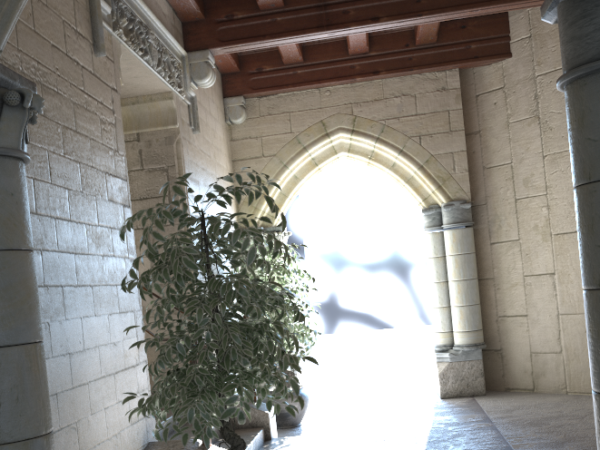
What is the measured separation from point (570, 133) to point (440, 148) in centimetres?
562

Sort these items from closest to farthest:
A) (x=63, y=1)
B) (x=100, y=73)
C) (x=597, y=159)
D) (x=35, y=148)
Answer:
(x=597, y=159), (x=35, y=148), (x=63, y=1), (x=100, y=73)

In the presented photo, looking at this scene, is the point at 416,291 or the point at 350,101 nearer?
the point at 350,101

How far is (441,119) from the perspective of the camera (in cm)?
745

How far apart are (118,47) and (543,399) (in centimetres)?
450

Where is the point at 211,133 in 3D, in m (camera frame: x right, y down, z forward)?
(-0.74, -0.75, 6.71)

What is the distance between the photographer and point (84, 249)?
136 inches

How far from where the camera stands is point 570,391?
6861 millimetres

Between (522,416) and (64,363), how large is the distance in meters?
4.02

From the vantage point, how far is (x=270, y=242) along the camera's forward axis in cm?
334

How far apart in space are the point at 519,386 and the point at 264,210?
2.83 m

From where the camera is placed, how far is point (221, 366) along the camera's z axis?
2.93 m

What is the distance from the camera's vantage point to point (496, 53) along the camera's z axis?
7310 millimetres

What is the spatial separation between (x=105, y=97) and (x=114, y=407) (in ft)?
5.04

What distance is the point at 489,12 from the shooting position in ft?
19.7

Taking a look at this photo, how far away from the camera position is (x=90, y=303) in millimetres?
3437

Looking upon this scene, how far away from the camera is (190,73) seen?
601cm

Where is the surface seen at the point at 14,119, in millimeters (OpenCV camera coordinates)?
(-699, -259, 1971)

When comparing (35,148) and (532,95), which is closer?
(35,148)

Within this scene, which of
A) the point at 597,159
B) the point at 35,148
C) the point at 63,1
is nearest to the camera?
the point at 597,159

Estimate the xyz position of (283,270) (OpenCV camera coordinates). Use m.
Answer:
(-0.13, 0.36, 6.38)

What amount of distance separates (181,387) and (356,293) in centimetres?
628

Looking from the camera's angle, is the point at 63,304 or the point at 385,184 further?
the point at 385,184
